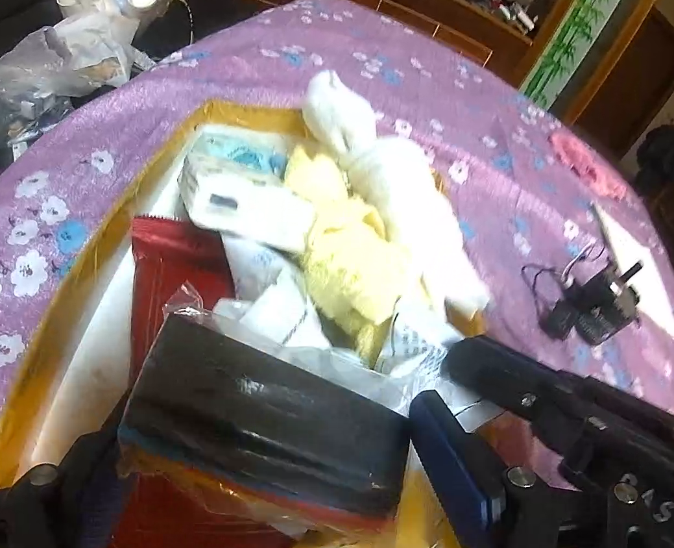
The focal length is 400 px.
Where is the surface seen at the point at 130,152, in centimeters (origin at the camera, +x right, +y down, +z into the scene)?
(-13.8, -8.4, 23.7)

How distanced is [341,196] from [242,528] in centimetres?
16.7

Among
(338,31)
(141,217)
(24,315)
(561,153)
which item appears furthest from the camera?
(561,153)

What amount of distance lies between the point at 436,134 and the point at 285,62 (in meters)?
0.186

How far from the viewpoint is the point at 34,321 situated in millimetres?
152

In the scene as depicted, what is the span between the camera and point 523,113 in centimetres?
63.6

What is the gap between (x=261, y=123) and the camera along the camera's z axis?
273 millimetres

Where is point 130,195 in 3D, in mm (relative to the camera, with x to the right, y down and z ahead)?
(-100, -39, 174)

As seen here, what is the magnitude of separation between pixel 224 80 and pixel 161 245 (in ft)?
0.654

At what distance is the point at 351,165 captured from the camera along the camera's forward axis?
0.212 m

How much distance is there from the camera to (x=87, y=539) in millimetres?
54

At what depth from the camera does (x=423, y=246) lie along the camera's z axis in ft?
0.616

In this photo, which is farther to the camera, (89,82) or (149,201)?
(89,82)

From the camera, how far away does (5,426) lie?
0.092 metres

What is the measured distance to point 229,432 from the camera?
0.084 meters

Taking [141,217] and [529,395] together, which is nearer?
[529,395]

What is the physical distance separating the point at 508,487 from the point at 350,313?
4.36 inches

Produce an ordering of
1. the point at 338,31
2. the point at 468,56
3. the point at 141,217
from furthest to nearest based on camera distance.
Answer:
the point at 468,56, the point at 338,31, the point at 141,217

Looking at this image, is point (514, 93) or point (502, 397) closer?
point (502, 397)

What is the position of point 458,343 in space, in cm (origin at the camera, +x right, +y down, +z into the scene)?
(4.9, 2.7, 15.2)

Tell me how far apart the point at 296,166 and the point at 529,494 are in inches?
7.82

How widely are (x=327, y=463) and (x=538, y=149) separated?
618 millimetres

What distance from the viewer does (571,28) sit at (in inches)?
41.28
